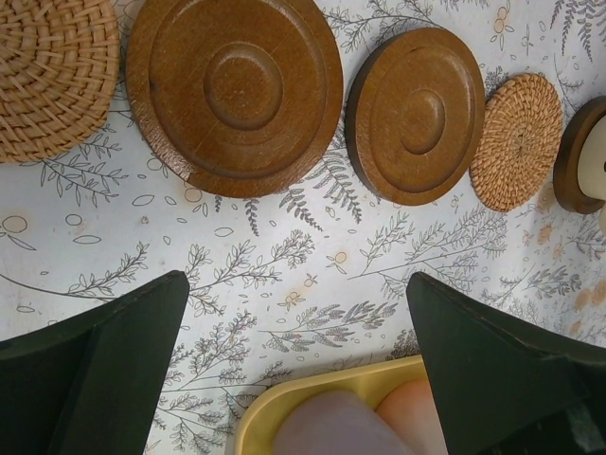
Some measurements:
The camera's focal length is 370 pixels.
Question: How much do the fingers need to go left or right to get in line with the ringed wooden coaster near (571, 198)?
Answer: 25.0 centimetres right

Question: How far do I shift left or right to line up with the woven coaster near (512, 163)?
Answer: 17.0 centimetres right

Question: Sideways move to line up with the yellow tray near (371, 383), please.
Answer: 5.6 centimetres right

Question: How far to go forward till I'm level with the yellow tray near (371, 383)?
Answer: 1.4 centimetres

